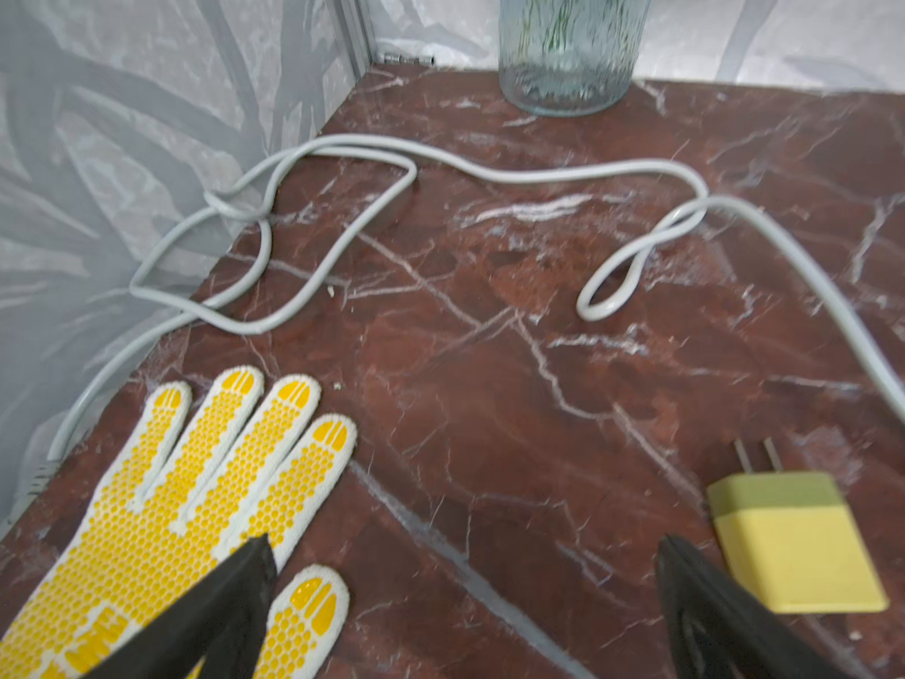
**How far do the fingertips need to slide left or right to match up with the yellow glove near (169, 513)?**
14.4 centimetres left.

**whats the distance gripper tips -> the yellow charger near (795, 549)**
13.5 centimetres.

**How far ahead of the fingertips is the yellow glove near (169, 513), measured along the gripper's pointing direction?**
6.8 centimetres.

